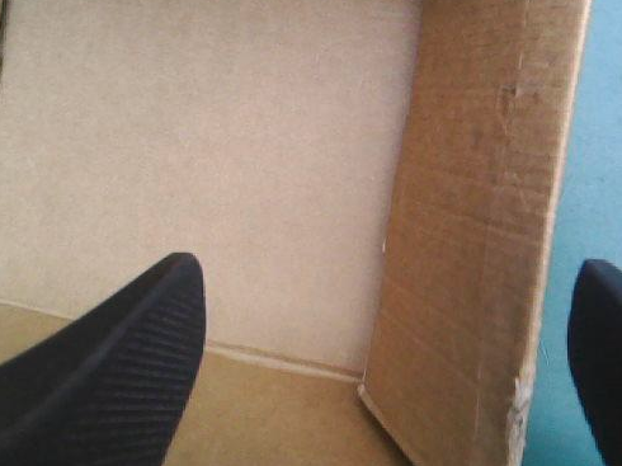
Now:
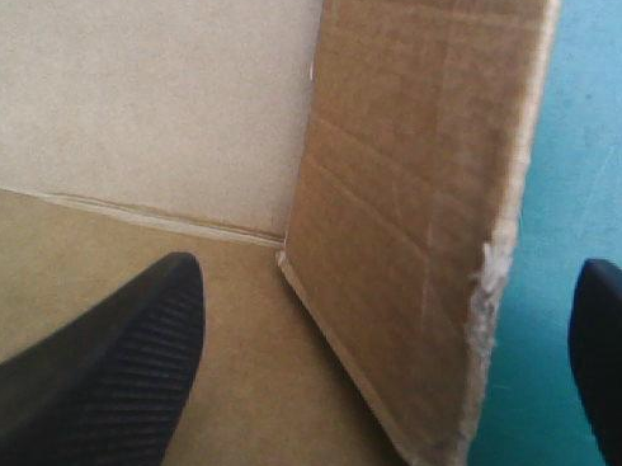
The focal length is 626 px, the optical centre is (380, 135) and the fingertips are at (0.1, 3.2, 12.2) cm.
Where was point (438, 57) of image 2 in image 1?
[480, 253]
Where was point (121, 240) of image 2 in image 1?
[232, 374]
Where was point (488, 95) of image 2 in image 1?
[513, 283]
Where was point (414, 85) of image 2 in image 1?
[464, 269]
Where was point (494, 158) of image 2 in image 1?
[518, 323]
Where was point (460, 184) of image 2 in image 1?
[497, 338]
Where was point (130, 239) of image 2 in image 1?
[238, 373]
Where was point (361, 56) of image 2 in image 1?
[424, 242]
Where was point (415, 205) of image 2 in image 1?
[467, 351]
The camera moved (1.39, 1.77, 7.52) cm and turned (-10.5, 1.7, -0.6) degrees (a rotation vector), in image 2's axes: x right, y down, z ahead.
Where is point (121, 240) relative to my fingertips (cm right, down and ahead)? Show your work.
Same point in image 1: (232, 374)
Lens distortion: small
Without the rotation = (232, 374) rotated by (10.5, -1.7, 0.6) degrees = (218, 250)
Disparity in x = 218 - 121 = 97 px
Pixels from centre = 218 - 380 = -162 px
Depth = (focal length × move right - pixels from centre × move ahead) / disparity = (626 × 1.39 - (-162) × 7.52) / 97 = (870.14 - (-1218.24)) / 97 = 2088.38 / 97 = 21.5 cm
Right of the camera = (x - centre x) × depth / focal length = (121 - 380) × 21.5 / 626 = -8.9 cm
Down from the camera = (y - centre y) × depth / focal length = (240 - 135) × 21.5 / 626 = 3.6 cm
From the fingertips = (right, down, depth) - fingertips = (-8.9, 3.6, 21.5) - (0.1, 3.2, 12.2) = (-9.0, 0.4, 9.3) cm
Between the fingers? no
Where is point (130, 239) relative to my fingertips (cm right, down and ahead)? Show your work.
Same point in image 1: (238, 373)
Lens distortion: small
Without the rotation = (238, 373) rotated by (10.5, -1.7, 0.6) degrees = (224, 249)
Disparity in x = 224 - 130 = 94 px
Pixels from centre = 224 - 380 = -156 px
Depth = (focal length × move right - pixels from centre × move ahead) / disparity = (626 × 1.39 - (-156) × 7.52) / 94 = (870.14 - (-1173.12)) / 94 = 2043.26 / 94 = 21.7 cm
Right of the camera = (x - centre x) × depth / focal length = (130 - 380) × 21.7 / 626 = -8.7 cm
Down from the camera = (y - centre y) × depth / focal length = (239 - 135) × 21.7 / 626 = 3.6 cm
From the fingertips = (right, down, depth) - fingertips = (-8.7, 3.6, 21.7) - (0.1, 3.2, 12.2) = (-8.8, 0.4, 9.5) cm
Between the fingers? no
